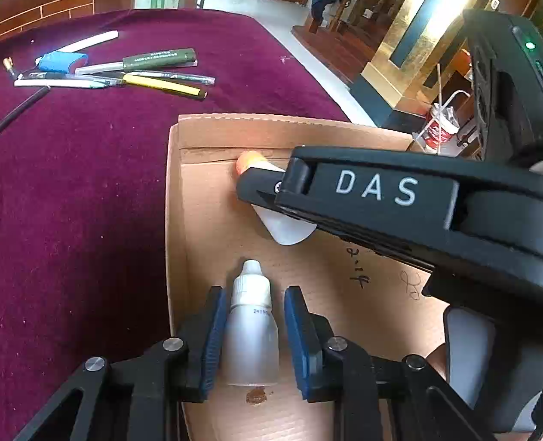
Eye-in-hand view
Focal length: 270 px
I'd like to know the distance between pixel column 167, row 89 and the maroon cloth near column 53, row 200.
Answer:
14.9 cm.
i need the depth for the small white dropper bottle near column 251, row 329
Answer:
10.2 cm.
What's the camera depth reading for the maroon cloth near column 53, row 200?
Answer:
13.5 cm.
